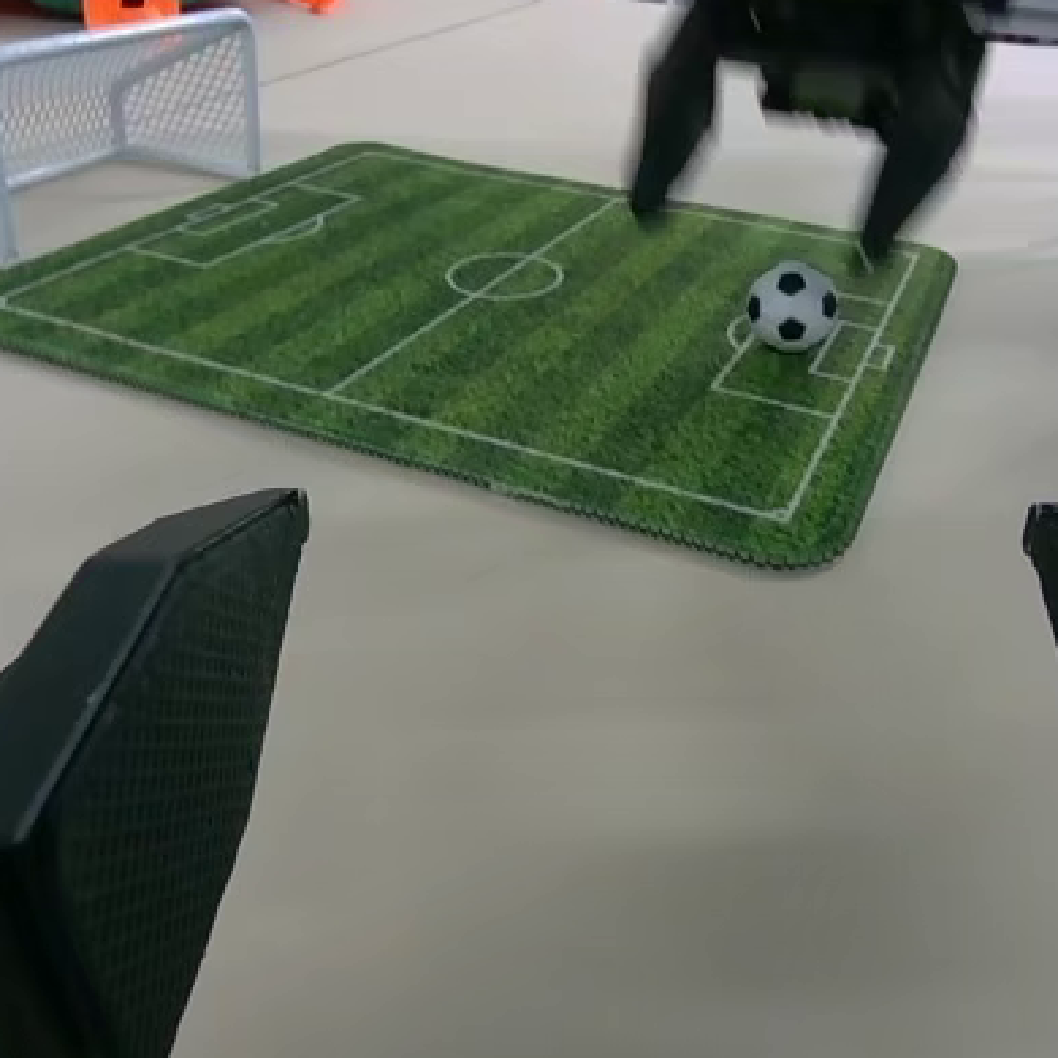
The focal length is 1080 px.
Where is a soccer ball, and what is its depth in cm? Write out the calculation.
Location: (790, 307)
Endpoints: (747, 306), (836, 306)
Size in pixels = 836 - 747 = 89 px
True size ≈ 2.3 cm
Distance = focal length · true size / size in pixels = 1080 · 2.3 / 89 = 27.9 cm
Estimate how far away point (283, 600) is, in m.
0.098
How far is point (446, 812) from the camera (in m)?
0.141
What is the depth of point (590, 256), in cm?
32.1
